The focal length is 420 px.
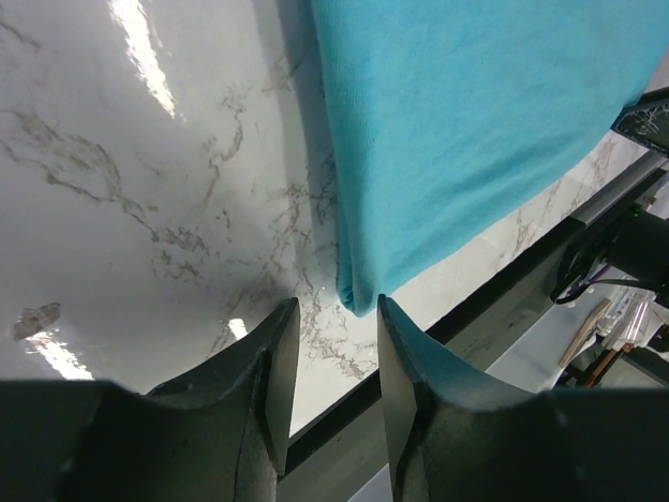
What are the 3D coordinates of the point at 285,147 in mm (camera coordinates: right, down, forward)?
(-13, -28, 113)

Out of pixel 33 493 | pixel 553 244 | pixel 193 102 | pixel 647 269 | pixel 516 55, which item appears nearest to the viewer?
pixel 33 493

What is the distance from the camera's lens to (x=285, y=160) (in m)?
0.116

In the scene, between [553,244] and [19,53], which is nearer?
[19,53]

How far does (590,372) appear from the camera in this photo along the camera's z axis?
3016 mm

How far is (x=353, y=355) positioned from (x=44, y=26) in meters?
0.173

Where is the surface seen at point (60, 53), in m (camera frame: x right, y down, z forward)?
(-0.047, -0.034, 0.072)

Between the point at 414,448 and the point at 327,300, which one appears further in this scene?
the point at 327,300

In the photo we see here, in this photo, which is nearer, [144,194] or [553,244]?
[144,194]

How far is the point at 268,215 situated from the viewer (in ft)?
0.400

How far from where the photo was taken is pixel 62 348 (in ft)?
0.331

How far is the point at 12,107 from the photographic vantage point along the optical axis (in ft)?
0.235

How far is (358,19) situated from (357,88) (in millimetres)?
15

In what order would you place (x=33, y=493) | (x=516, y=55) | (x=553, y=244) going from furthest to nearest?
(x=553, y=244), (x=516, y=55), (x=33, y=493)

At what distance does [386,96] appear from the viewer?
0.378 feet

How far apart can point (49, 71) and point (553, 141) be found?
208 mm

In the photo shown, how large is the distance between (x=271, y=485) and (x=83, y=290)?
2.42 inches

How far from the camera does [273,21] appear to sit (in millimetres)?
93

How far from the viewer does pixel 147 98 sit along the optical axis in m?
0.085

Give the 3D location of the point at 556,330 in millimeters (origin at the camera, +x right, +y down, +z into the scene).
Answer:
(303, 109, 563)

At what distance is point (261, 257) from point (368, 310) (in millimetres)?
61

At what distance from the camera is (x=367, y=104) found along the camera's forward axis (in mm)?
111

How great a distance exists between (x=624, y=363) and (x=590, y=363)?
268mm
